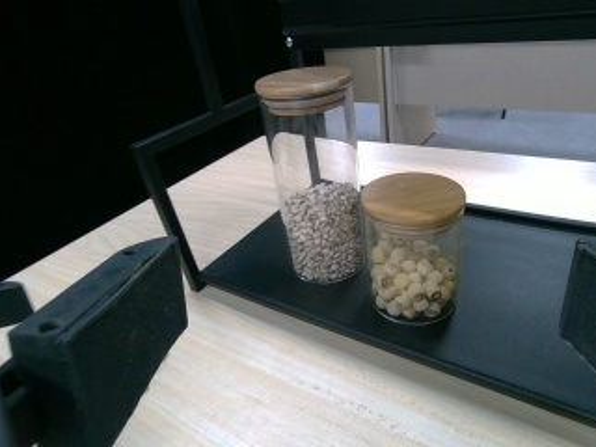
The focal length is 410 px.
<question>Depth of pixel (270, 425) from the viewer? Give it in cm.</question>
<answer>26.1 cm.</answer>
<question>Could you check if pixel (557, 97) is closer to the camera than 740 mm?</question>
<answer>No.</answer>
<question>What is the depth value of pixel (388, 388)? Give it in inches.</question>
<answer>10.6 in.</answer>
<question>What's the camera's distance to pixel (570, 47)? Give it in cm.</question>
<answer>145.0 cm.</answer>
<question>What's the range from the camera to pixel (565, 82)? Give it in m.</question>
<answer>1.515 m.</answer>
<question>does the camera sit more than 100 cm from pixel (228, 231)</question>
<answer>No.</answer>
